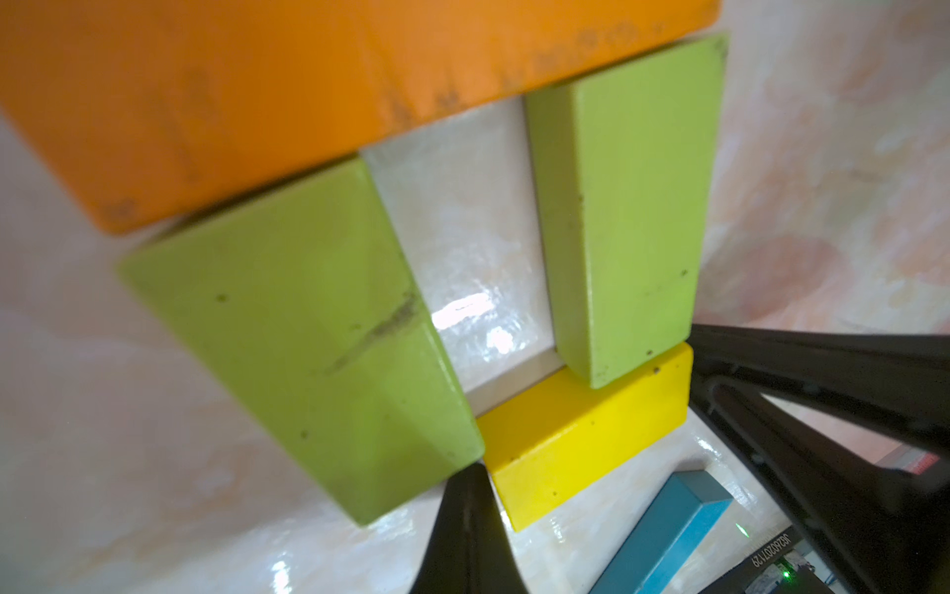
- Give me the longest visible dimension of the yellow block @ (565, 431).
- 0.057 meters
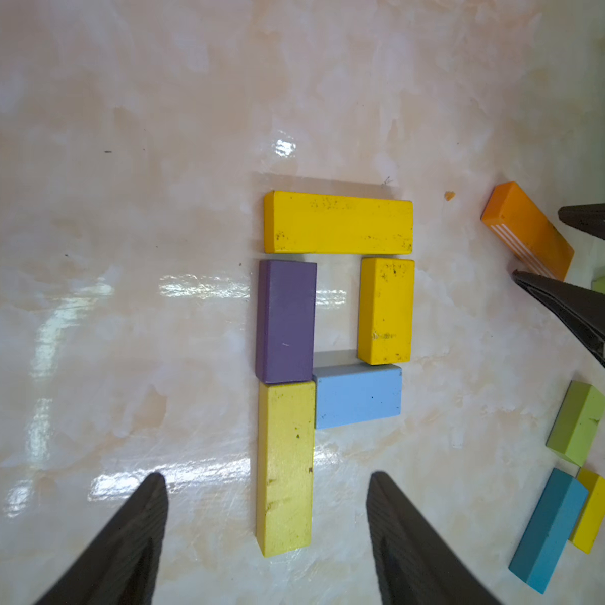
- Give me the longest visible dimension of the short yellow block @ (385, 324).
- 0.059 meters
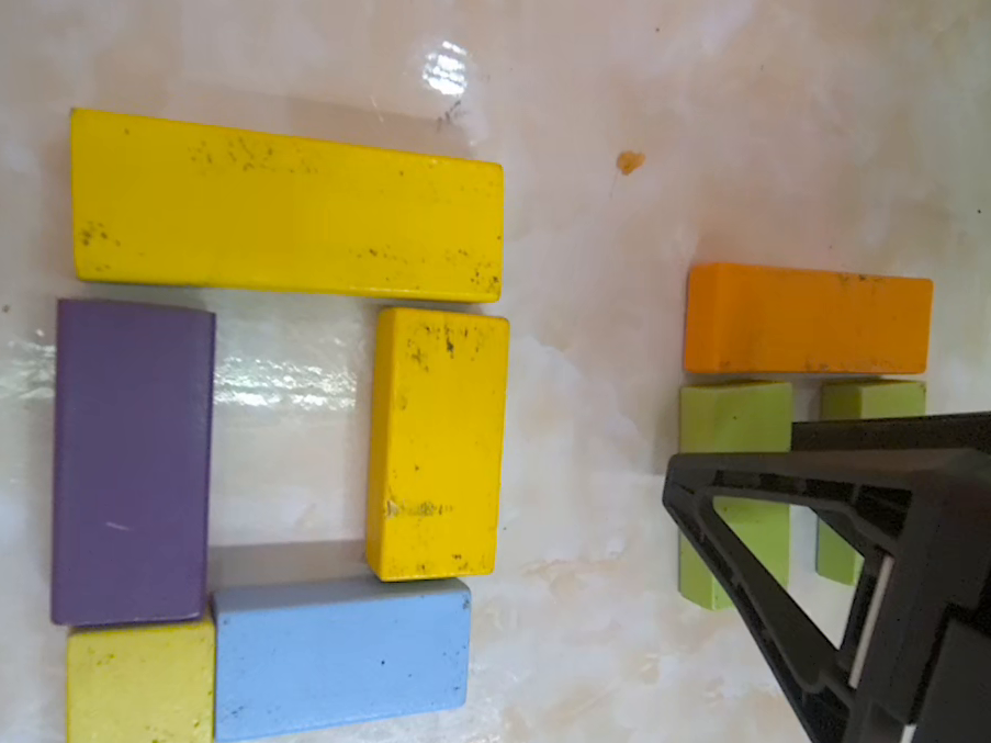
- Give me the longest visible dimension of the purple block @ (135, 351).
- 0.060 meters
